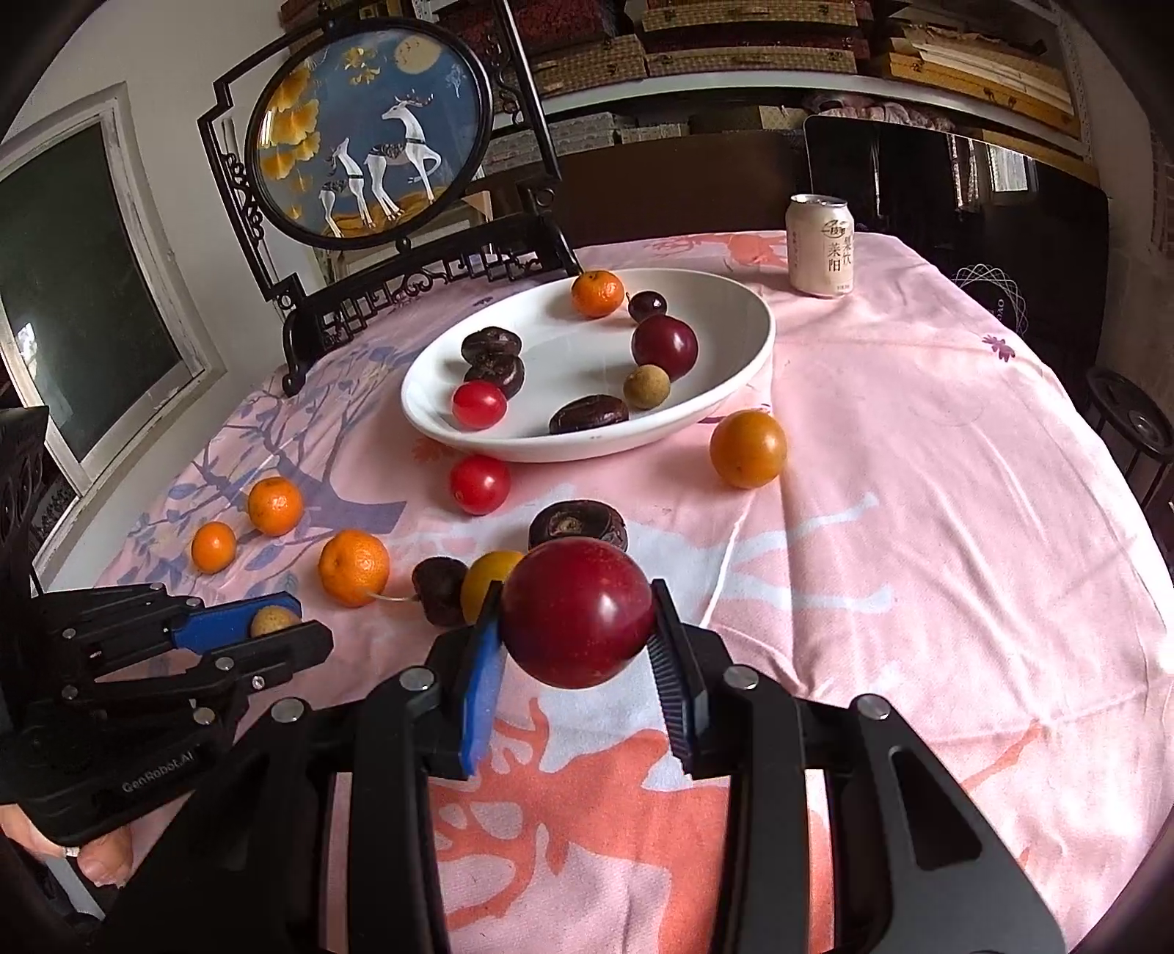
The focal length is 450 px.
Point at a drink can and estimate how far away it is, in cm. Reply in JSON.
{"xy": [821, 245], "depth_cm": 31.2}
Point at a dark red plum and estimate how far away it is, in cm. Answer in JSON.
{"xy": [577, 610], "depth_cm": 9.5}
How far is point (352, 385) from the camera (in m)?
0.41
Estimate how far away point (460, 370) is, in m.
0.34
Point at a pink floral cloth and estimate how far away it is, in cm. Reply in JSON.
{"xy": [917, 514], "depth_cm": 16.4}
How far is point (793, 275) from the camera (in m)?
0.36
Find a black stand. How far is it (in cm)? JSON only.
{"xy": [370, 132], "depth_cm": 36.3}
